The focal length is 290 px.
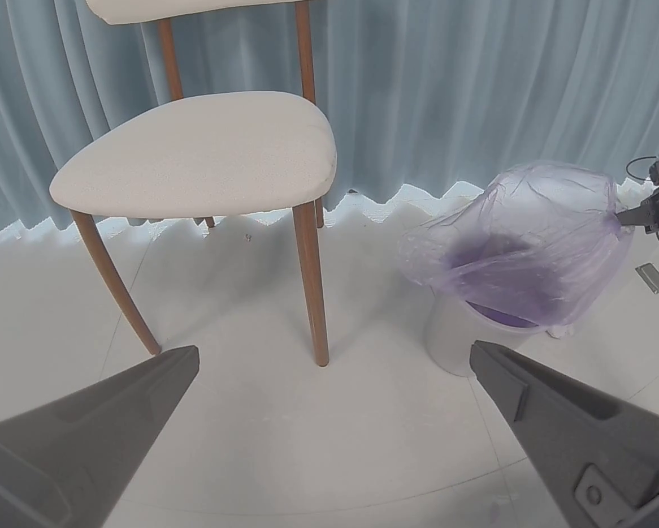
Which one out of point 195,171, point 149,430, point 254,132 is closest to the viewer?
point 149,430

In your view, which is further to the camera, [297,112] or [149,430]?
[297,112]

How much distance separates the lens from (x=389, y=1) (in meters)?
0.48

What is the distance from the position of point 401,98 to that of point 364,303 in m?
0.52

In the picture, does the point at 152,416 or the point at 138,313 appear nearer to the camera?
the point at 152,416

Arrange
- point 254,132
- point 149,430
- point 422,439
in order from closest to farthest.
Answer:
point 149,430, point 254,132, point 422,439

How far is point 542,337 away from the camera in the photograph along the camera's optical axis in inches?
24.55

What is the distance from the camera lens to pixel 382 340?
64.8 centimetres

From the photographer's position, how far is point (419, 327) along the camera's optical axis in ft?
2.18

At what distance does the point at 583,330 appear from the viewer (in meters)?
0.61

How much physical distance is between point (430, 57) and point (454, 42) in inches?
2.99

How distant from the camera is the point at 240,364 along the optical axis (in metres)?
0.61

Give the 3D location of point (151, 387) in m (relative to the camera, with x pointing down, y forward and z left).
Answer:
(0.037, 0.075, 0.050)

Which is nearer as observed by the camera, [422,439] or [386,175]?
[422,439]

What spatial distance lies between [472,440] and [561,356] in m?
0.31

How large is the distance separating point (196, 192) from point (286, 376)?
439mm

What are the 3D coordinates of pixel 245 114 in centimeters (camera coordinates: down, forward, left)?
(-23.4, 41.5, 13.6)

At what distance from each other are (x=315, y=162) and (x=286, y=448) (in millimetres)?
495

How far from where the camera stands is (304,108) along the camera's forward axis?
0.43 metres

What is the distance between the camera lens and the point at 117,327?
64.5 centimetres

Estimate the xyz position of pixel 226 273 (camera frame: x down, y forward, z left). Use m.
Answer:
(0.029, 0.770, 0.276)

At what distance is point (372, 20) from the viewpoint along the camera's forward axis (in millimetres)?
534

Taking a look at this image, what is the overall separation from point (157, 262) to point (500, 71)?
1.16 metres
